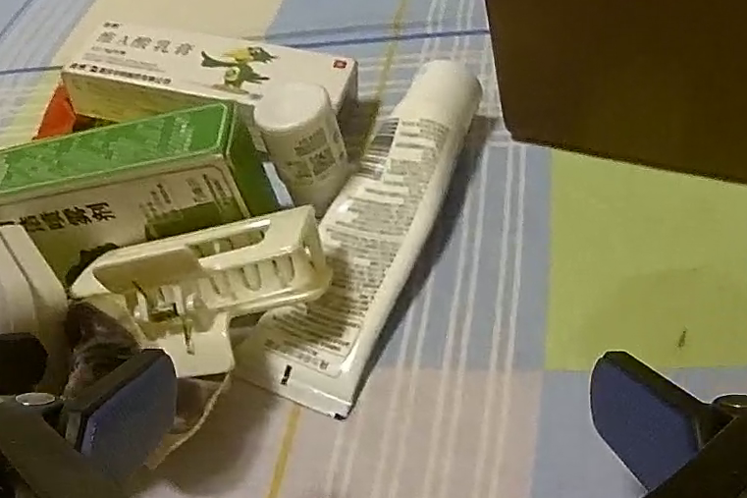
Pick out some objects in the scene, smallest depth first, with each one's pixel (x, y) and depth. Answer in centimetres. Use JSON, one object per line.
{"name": "white plastic clip", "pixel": [182, 296], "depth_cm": 21.3}
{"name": "white tube", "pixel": [317, 355], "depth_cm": 23.0}
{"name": "small white bottle", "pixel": [296, 123], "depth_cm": 25.0}
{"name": "white cardboard box", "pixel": [125, 71], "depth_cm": 29.8}

